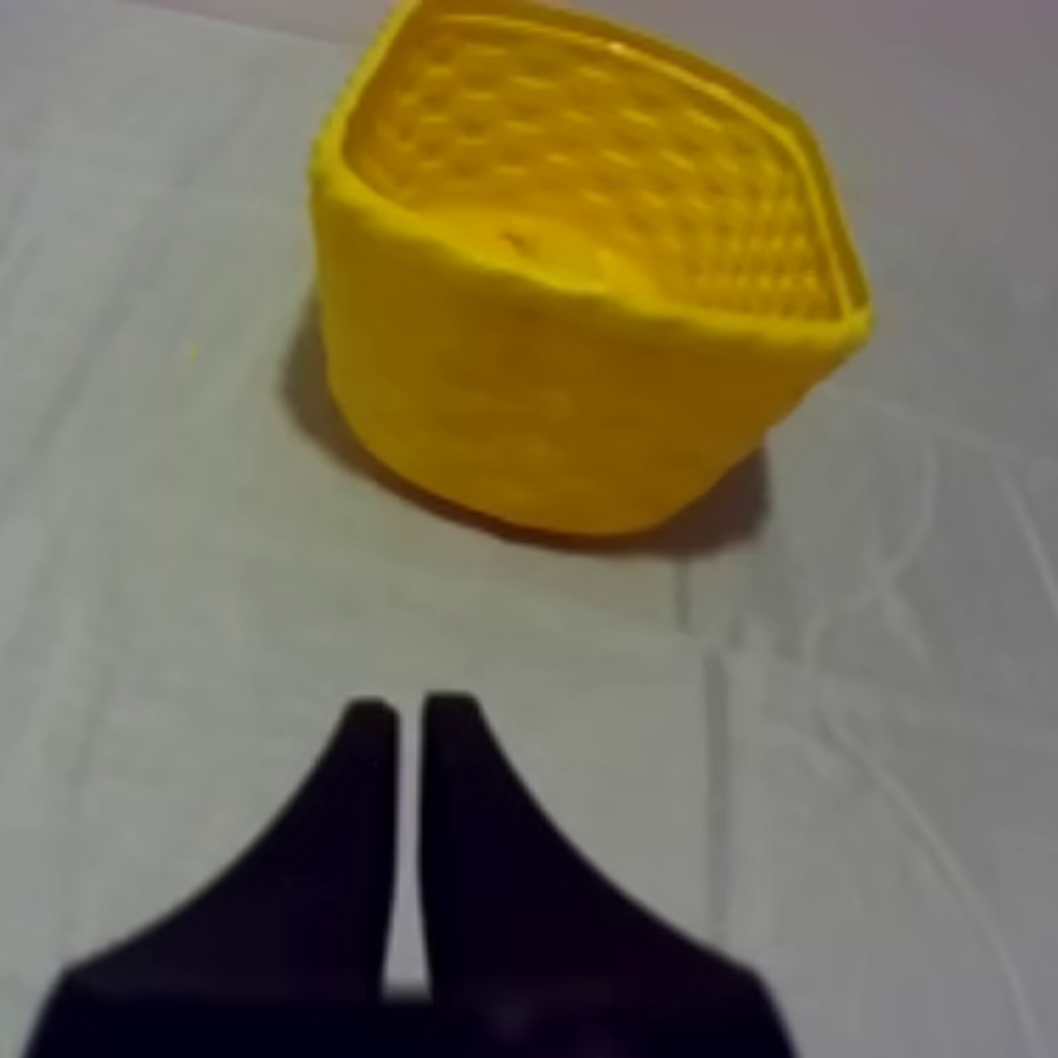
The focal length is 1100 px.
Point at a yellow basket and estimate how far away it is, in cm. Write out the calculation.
Pixel: (575, 395)
Endpoints: (314, 150), (804, 396)
Apparent size = sqrt((804 - 314)^2 + (396 - 150)^2) = 548 px
Real size: about 15.9 cm
Distance = focal length * real size / apparent size = 1100 * 15.9 / 548 = 31.9 cm
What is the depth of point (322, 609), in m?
0.322
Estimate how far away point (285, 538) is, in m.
0.336
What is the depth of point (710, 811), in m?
0.307
